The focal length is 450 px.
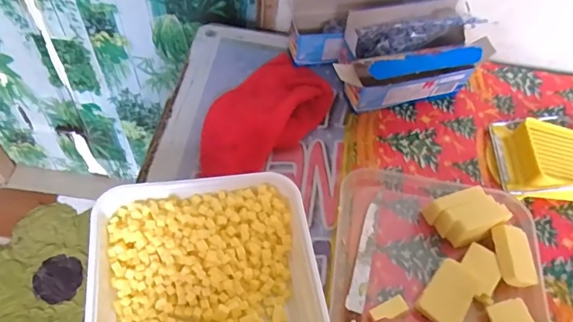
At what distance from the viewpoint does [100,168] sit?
1.351 metres

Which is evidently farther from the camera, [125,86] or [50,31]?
[125,86]

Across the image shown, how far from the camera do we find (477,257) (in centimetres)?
52.9

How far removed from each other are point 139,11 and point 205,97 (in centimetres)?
33.0

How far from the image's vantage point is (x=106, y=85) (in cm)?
104.6

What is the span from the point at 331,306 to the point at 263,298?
0.076 meters

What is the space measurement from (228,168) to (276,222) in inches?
4.00

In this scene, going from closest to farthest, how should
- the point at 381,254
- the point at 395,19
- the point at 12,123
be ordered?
the point at 381,254, the point at 395,19, the point at 12,123

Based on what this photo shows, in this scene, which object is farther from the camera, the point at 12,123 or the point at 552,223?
the point at 12,123

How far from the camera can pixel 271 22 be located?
0.765m

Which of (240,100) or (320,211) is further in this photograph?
(240,100)

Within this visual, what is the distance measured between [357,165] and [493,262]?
0.200 metres

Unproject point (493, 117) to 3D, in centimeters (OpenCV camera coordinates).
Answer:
(30.6, -6.5, 68.5)

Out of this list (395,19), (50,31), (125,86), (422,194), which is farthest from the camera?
(125,86)

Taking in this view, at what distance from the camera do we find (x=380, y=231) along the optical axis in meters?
0.568

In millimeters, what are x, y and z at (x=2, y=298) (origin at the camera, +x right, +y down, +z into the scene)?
(-766, 372, 1173)

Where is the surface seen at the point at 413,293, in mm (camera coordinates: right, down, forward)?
(148, 154, 532)

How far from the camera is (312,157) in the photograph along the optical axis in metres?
0.624

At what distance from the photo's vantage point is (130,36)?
0.921 metres

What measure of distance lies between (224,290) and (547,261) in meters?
0.396

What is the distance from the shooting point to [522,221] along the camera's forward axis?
0.580m

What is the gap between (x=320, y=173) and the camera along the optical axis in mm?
610

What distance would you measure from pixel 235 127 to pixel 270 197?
12.5cm
